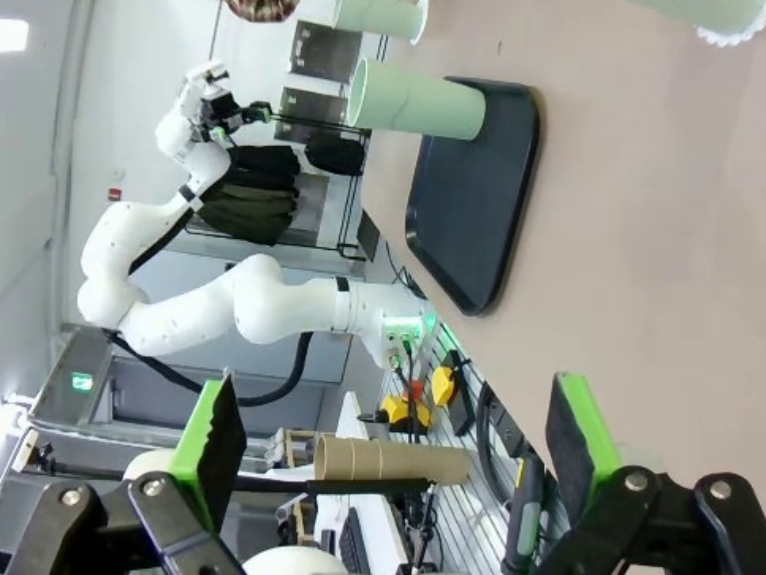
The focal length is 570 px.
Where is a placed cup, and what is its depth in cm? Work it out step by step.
Position in the image: (393, 97)
Endpoints: (349, 90), (483, 117)
Size in the image = √((483 - 349)² + (117 - 90)²) = 137 px
Physical size ≈ 17.1 cm
Depth = focal length × physical size / size in the image = 570 × 17.1 / 137 = 71.1 cm
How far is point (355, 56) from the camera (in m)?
4.467
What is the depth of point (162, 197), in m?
4.433
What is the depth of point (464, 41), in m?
0.793
